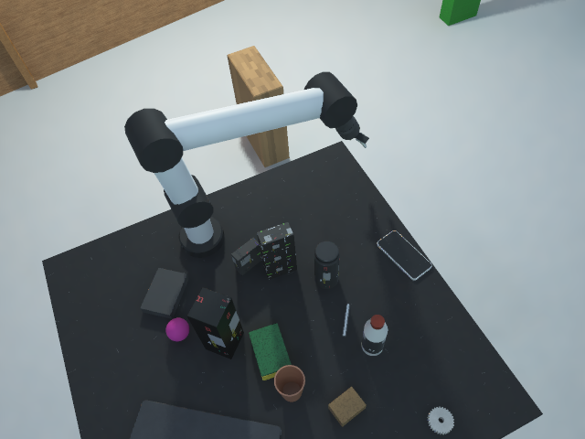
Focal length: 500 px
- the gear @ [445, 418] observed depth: 111 cm
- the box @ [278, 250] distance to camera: 123 cm
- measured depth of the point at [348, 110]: 120 cm
